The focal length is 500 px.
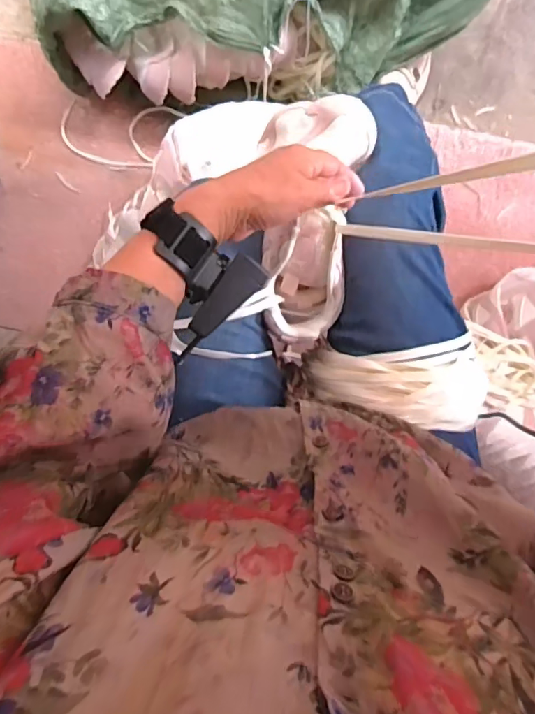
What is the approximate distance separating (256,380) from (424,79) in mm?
619

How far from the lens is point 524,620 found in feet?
0.84

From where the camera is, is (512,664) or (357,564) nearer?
(512,664)

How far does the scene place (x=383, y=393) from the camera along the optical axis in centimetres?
47.8

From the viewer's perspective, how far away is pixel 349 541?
0.30m

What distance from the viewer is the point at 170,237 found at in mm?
332

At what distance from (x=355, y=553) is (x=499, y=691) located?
95 mm

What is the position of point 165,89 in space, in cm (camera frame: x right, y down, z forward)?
(-15.5, -40.5, 76.4)

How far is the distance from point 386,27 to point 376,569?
2.375 ft

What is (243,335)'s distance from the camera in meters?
0.50

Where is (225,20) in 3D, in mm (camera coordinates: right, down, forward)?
(-54, -440, 659)

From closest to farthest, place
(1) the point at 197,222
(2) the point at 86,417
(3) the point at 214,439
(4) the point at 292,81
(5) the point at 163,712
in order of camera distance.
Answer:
(5) the point at 163,712 < (2) the point at 86,417 < (1) the point at 197,222 < (3) the point at 214,439 < (4) the point at 292,81

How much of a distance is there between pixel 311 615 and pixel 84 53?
0.85 m

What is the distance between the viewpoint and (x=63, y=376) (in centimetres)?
28.1

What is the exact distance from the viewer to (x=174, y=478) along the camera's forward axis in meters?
0.34

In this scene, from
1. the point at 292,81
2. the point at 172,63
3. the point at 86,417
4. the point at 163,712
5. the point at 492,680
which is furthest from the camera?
the point at 292,81

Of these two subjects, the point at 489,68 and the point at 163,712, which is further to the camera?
the point at 489,68

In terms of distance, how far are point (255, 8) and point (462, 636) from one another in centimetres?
73.8

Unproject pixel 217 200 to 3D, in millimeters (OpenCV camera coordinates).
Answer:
(-34, -106, 344)

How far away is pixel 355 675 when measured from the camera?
0.22 metres

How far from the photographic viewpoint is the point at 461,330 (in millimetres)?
493

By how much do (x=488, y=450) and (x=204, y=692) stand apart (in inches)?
28.24

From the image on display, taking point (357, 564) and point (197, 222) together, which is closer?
point (357, 564)
